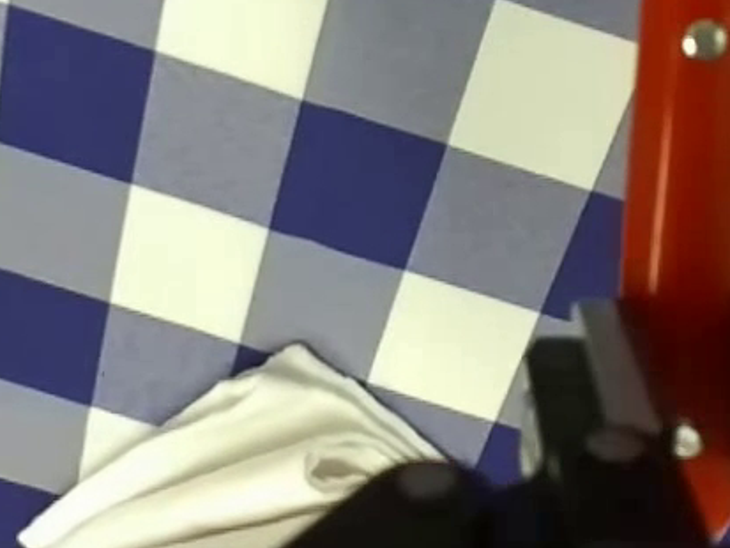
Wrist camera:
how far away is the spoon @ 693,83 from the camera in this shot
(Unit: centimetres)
It's roughly 15.8 centimetres from the lens.

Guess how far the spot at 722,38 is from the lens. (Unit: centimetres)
About 15.7 centimetres.

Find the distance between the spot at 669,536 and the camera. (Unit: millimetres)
Somewhere near 109 millimetres.

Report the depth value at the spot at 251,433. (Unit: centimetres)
Estimated at 39.4 centimetres.

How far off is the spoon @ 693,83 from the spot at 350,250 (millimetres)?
That's roughly 218 millimetres.

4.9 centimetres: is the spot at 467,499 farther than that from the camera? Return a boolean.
true

